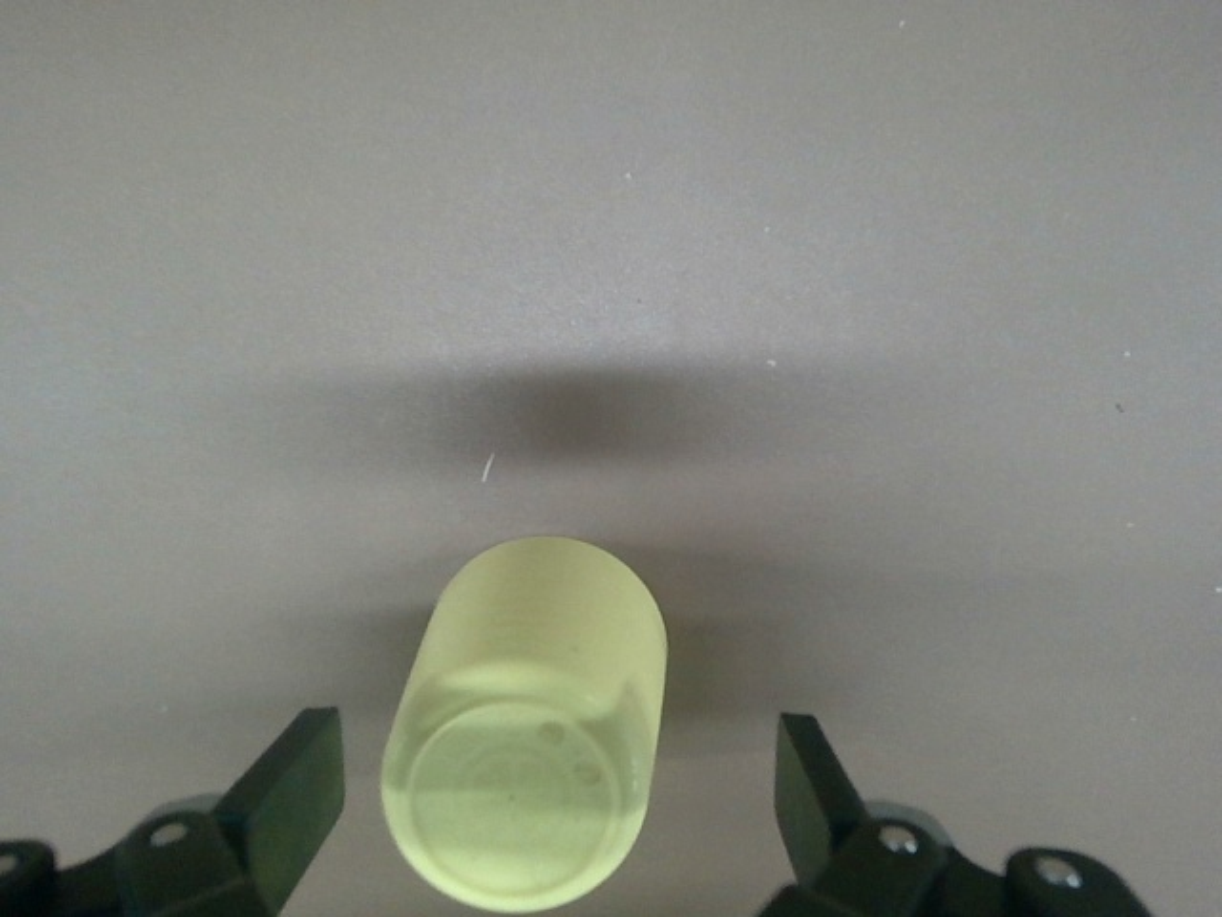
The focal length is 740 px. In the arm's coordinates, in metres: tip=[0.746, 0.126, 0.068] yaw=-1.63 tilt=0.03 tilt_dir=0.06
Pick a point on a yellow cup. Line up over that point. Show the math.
Yellow cup: pixel (531, 746)
Where the gripper would land: (567, 730)
Offset right in the image ≈ -0.006 m
Offset up in the image ≈ 0.006 m, after correcting for the viewing angle (in raw pixels, the point is below the landing spot)
Image right, in the arm's axes = (cos(yaw), sin(yaw)) = (cos(-1.63), sin(-1.63)) = (-0.059, -0.998)
Image up, in the arm's axes = (-sin(yaw), cos(yaw)) = (0.998, -0.059)
Move = offset right * image right + offset up * image up = -0.006 * (-0.059, -0.998) + 0.006 * (0.998, -0.059) = (0.006, 0.006) m
New position = tip + move = (0.746, 0.126) + (0.006, 0.006) = (0.752, 0.132) m
Distance to move = sqrt(0.006^2 + 0.006^2) = 0.008 m
Lined up to begin with (within 0.02 m)? 0.008 < 0.02, so yes
